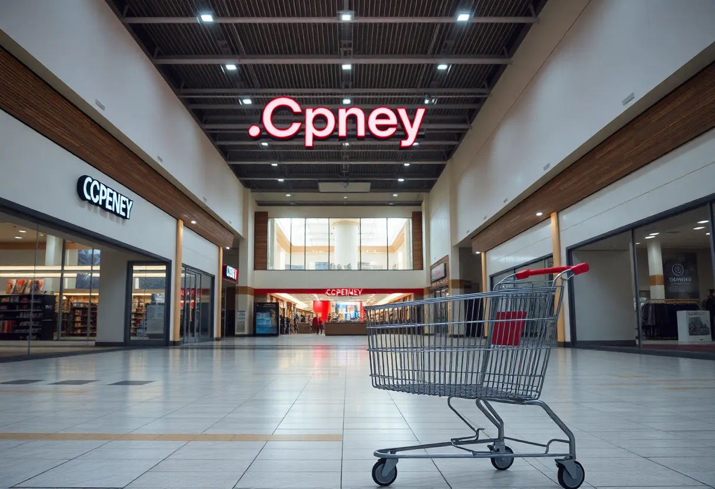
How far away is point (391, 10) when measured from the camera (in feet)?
37.8

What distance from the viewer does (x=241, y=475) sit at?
96.3 inches

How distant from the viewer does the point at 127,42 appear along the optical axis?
37.3 feet

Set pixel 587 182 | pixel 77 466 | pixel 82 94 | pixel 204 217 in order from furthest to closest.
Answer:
pixel 204 217 > pixel 587 182 > pixel 82 94 > pixel 77 466

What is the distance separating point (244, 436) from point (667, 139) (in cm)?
806

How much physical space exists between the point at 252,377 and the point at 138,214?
7932 mm

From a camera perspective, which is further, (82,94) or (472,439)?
(82,94)

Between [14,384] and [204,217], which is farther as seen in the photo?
[204,217]

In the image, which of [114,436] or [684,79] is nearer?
[114,436]

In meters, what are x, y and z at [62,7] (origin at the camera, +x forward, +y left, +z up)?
(8.62, 4.63, 3.71)

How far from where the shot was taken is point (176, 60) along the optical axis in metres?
13.0

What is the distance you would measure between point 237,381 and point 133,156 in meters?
7.92

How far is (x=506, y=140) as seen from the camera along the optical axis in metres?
15.0

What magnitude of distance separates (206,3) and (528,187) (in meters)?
8.41

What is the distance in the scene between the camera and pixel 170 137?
14297mm

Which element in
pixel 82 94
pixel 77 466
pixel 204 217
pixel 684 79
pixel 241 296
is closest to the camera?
pixel 77 466

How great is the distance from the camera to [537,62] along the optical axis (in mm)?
12383

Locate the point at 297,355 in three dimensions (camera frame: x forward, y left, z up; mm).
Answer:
(11734, 1286, -2365)

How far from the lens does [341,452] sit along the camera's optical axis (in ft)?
9.51

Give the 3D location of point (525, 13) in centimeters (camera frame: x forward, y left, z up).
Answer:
(1204, -368, 505)

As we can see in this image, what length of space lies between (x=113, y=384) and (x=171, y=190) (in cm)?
995

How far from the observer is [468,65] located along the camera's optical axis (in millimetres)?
14555

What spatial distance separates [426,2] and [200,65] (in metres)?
6.21
